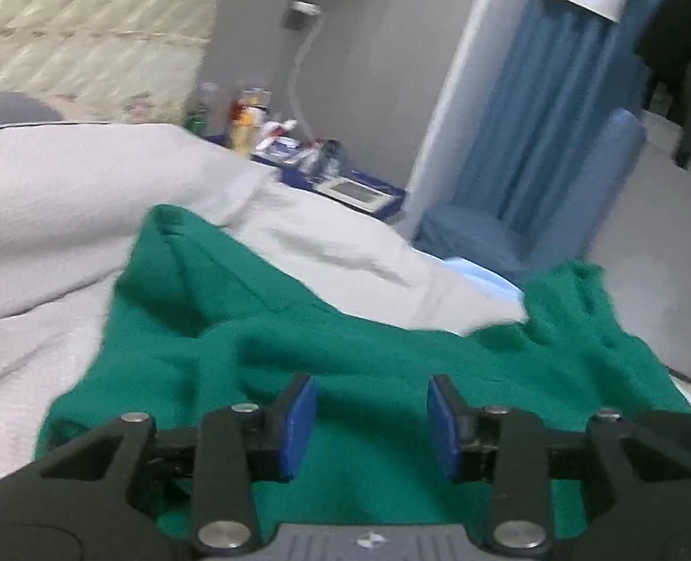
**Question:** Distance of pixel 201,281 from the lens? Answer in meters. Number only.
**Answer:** 0.324

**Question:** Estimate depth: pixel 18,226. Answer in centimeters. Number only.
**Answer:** 32.4

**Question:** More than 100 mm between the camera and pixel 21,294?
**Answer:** yes

